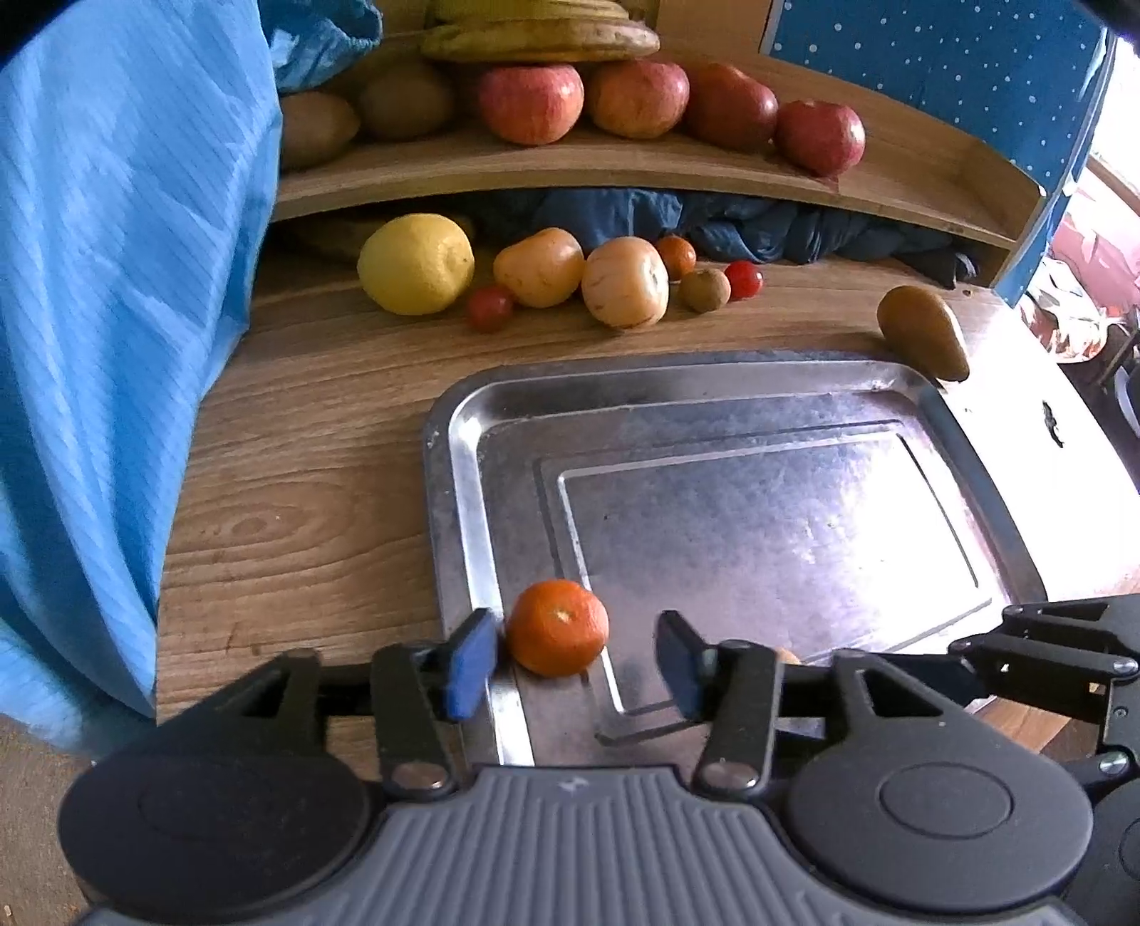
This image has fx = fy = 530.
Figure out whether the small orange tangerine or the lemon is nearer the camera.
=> The small orange tangerine
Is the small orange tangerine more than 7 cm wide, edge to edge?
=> Nope
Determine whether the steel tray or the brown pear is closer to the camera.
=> The steel tray
